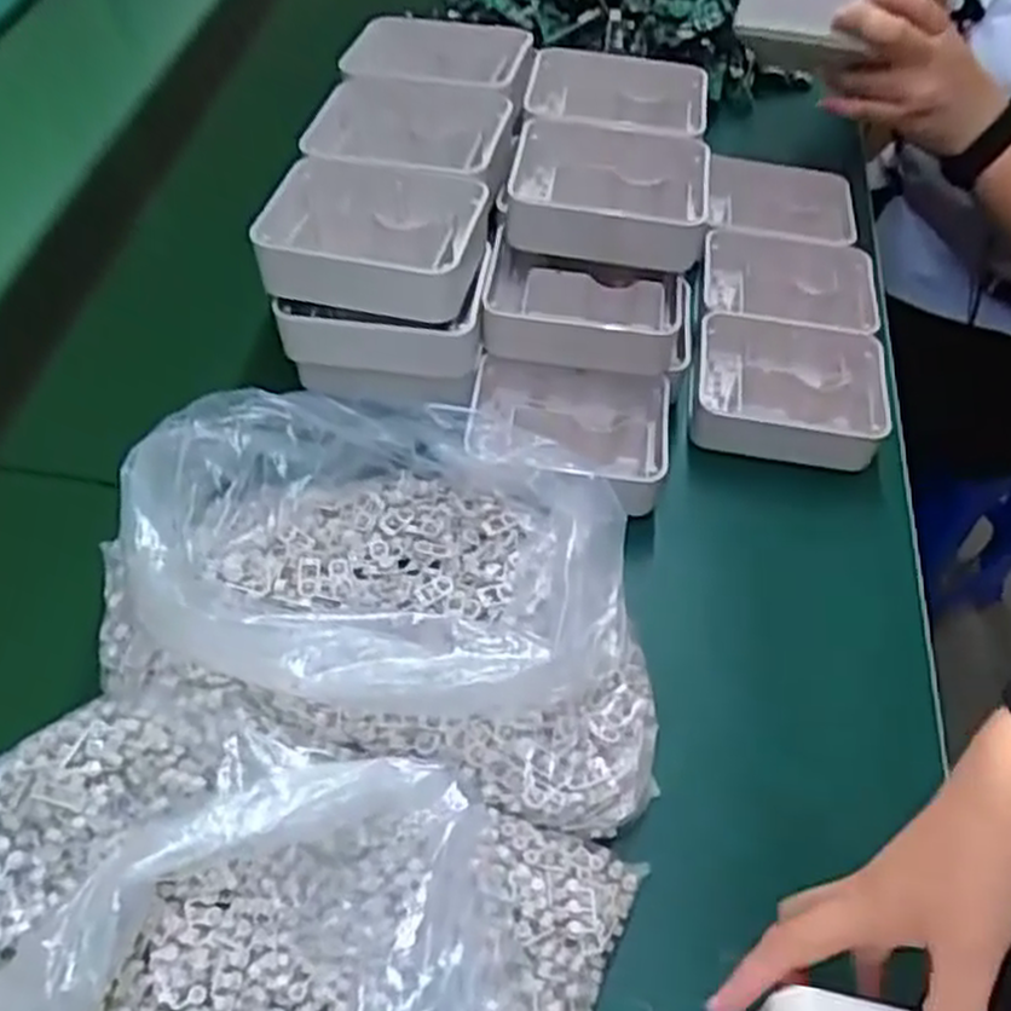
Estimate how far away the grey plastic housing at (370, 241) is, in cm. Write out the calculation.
Edges: (251, 225), (480, 263)
True size: about 14.3 cm
Size in the image = sqrt((480 - 251)^2 + (263 - 225)^2) = 232 px
Focal length: about 930 px
Distance = focal length * true size / size in the image = 930 * 14.3 / 232 = 57.3 cm
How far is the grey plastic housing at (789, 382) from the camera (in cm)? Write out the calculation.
Edges: (692, 383), (891, 413)
True size: about 13.9 cm
Size in the image = sqrt((891 - 692)^2 + (413 - 383)^2) = 201 px
Distance = focal length * true size / size in the image = 930 * 13.9 / 201 = 64.3 cm
